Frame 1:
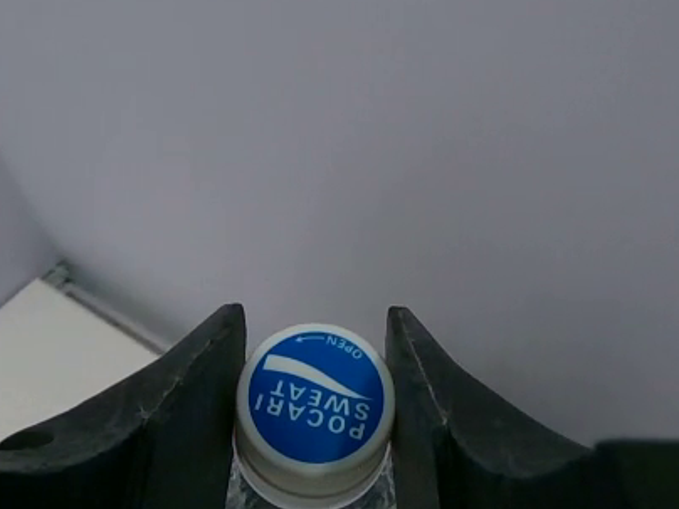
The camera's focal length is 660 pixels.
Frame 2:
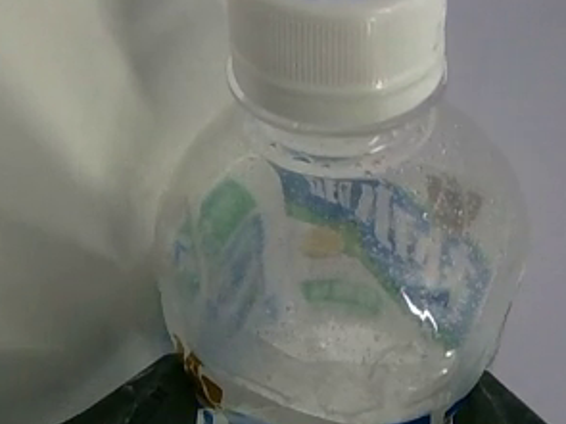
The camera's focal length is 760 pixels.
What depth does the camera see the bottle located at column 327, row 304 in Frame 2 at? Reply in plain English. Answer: About 10.9 cm from the camera.
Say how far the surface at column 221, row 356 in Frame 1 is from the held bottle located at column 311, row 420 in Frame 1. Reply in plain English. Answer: They're about 2.0 cm apart.
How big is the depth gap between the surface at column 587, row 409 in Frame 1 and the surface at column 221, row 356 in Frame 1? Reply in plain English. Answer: I'd say 29.1 cm.
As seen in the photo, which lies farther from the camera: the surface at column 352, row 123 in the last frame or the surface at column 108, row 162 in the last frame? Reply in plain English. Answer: The surface at column 108, row 162 in the last frame.
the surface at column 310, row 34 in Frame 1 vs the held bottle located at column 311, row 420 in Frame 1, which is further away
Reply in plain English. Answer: The surface at column 310, row 34 in Frame 1, it's more distant.
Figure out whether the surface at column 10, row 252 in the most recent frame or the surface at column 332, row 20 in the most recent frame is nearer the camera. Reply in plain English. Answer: The surface at column 332, row 20 in the most recent frame is nearer the lens.
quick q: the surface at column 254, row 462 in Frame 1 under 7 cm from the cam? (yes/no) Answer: No.
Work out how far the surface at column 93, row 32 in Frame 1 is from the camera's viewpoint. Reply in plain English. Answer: Maybe 43.7 cm.
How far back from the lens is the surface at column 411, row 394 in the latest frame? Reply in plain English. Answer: I'd estimate 11.1 cm.
